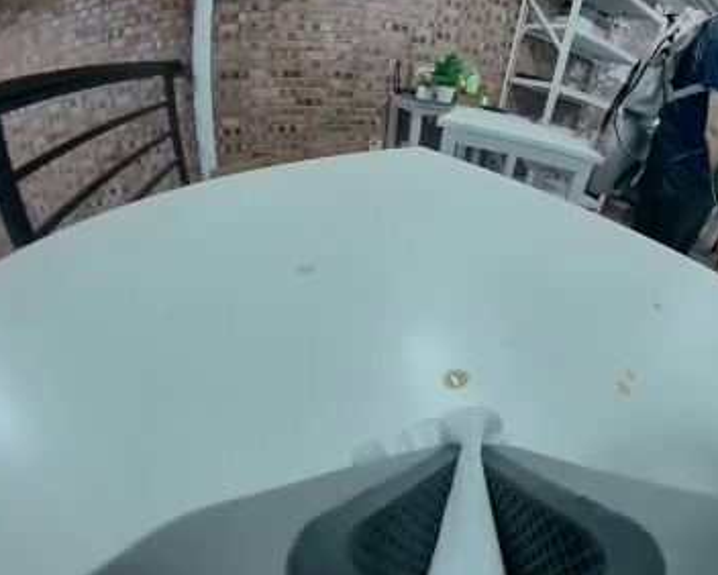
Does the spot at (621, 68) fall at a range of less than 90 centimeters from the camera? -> No.
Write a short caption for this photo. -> Gripper wiping a stained table
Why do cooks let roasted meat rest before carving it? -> Resting helps the meat hold on to its juices, so less runs out when it is cut.
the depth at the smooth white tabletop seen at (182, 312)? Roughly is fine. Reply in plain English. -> Maybe 18 centimeters.
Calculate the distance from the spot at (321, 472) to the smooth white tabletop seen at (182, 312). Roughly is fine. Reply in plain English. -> About 13 centimeters, straight-line.
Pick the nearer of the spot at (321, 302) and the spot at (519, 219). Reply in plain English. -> The spot at (321, 302).
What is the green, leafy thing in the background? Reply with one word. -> Plant
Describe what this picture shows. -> A gripper holds a white tissue over a white table with a few yellowish spots on it, in a room with brick-patterned walls, shelves and a person standing at the right.
